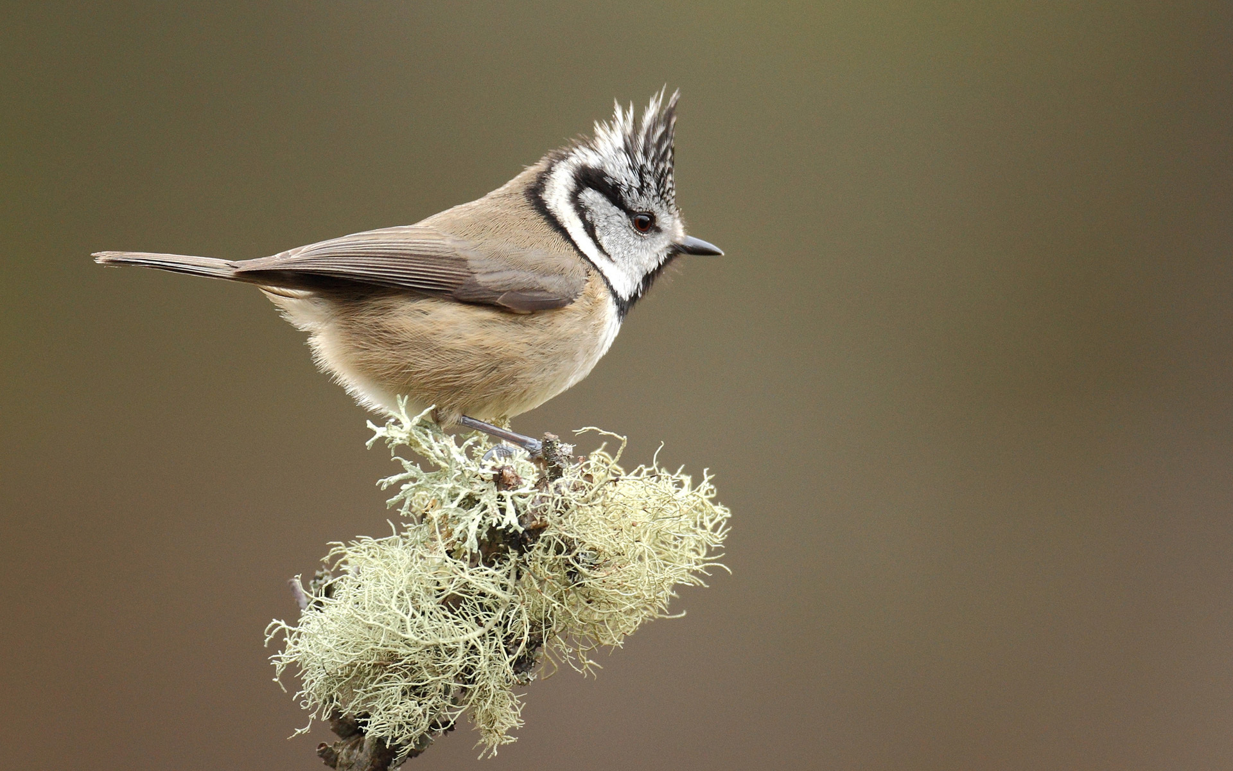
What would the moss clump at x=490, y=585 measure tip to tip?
8.2 cm
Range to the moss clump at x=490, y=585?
21.0 cm
